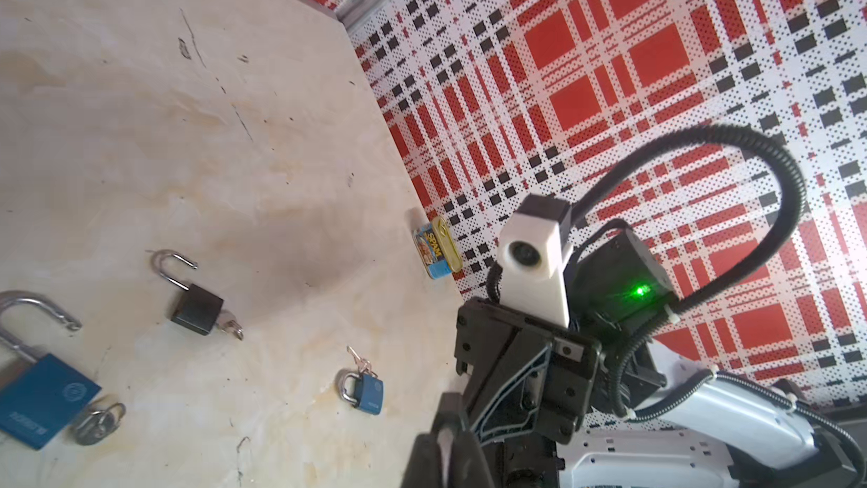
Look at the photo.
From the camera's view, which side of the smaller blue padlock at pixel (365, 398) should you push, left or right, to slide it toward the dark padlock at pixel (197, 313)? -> right
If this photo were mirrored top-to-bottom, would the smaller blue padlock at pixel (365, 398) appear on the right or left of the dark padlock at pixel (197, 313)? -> right
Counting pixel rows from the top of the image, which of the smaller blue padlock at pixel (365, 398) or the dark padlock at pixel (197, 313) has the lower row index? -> the dark padlock
